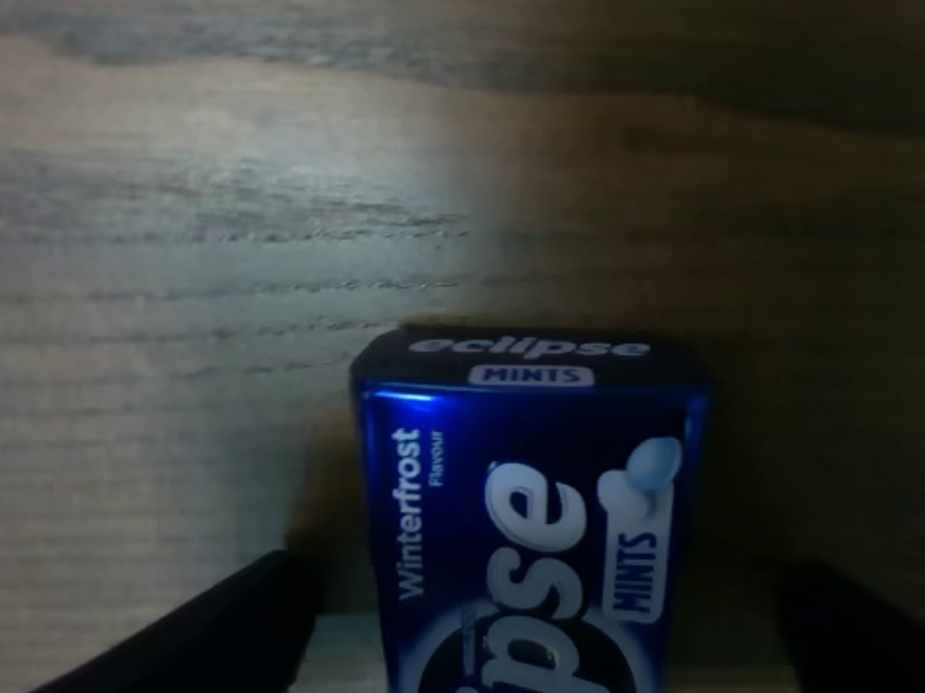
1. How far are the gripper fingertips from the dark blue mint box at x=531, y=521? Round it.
about 3 cm
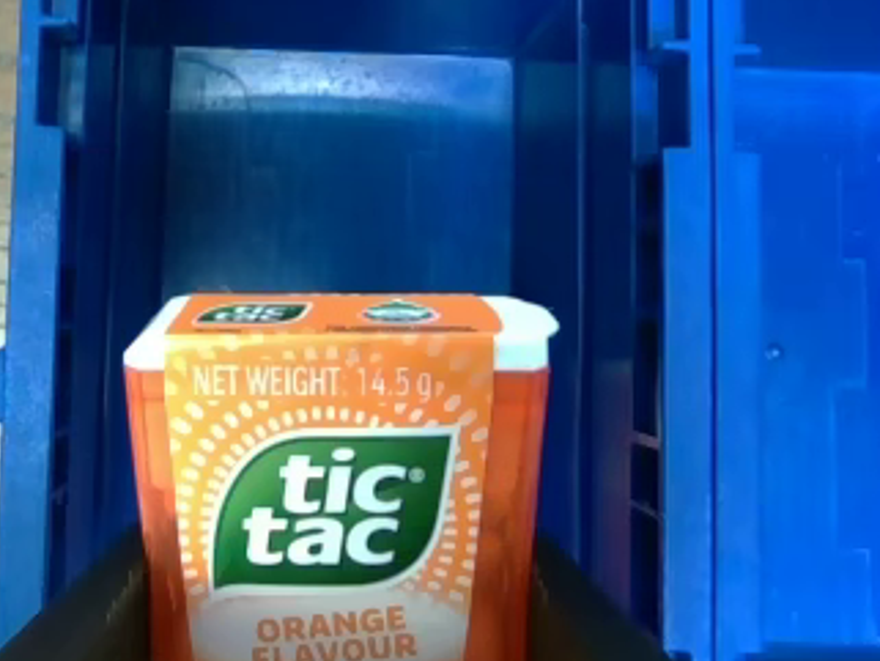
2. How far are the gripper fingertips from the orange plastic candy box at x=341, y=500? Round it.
about 2 cm
